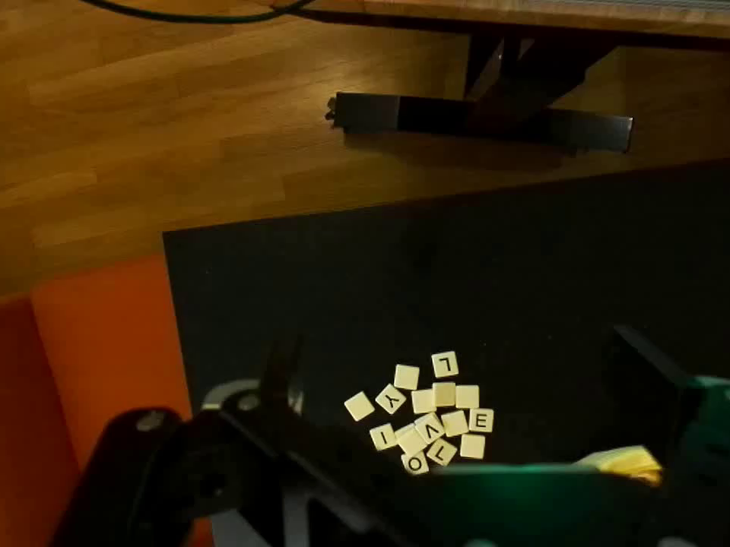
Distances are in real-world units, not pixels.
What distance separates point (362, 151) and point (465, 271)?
2.424ft

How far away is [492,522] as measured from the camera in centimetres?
7.5

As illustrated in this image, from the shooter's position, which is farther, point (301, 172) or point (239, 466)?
point (301, 172)

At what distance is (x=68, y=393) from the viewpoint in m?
0.93

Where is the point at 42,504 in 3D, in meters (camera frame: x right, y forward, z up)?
(-0.510, 0.866, -0.367)

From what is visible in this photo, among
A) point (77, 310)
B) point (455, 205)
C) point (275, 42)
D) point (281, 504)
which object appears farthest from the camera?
point (275, 42)

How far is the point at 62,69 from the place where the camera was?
1.15 metres

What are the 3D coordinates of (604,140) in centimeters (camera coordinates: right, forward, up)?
(44.3, 105.2, 24.7)

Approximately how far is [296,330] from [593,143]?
0.82 meters

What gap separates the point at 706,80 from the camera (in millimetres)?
1074

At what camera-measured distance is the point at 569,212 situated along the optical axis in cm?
43.0

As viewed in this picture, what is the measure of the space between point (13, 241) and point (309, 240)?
105.9 cm

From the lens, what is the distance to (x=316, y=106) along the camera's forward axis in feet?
3.69

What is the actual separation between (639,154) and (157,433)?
118.0 cm

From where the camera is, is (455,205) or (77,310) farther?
(77,310)

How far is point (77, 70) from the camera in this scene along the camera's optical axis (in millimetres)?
1151

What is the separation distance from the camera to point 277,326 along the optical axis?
459mm

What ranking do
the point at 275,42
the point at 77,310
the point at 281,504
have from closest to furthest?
the point at 281,504 → the point at 77,310 → the point at 275,42

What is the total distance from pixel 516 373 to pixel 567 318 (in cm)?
5.8

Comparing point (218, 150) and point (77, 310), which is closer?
point (77, 310)

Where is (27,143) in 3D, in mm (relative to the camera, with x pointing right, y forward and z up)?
(-724, 1179, 279)

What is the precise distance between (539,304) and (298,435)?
372mm

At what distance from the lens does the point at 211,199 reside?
1170 millimetres
